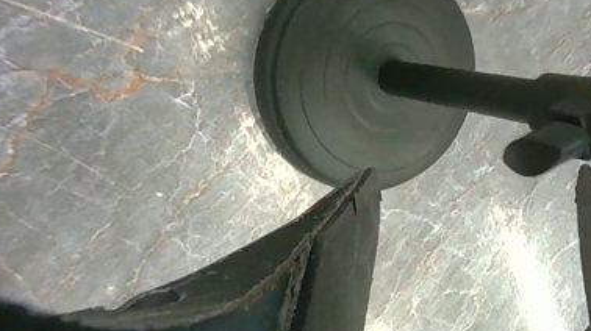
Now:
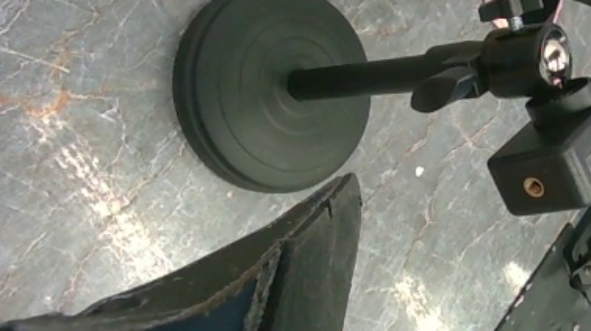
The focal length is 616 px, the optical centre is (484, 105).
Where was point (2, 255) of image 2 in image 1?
[66, 243]
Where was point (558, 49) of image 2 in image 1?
out of view
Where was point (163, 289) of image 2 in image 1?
on the gripper
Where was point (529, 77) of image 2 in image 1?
out of view
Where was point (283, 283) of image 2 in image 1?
on the gripper
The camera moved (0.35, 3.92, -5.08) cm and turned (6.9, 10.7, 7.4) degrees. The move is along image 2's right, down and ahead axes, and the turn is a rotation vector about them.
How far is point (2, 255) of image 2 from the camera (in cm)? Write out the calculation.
Match in image 1: (66, 243)
Lens distortion: too large to triangulate
Estimated depth ≈ 23.4 cm
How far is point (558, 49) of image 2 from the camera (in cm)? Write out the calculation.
Match in image 1: out of view, so can't triangulate
Estimated depth ≈ 22.9 cm
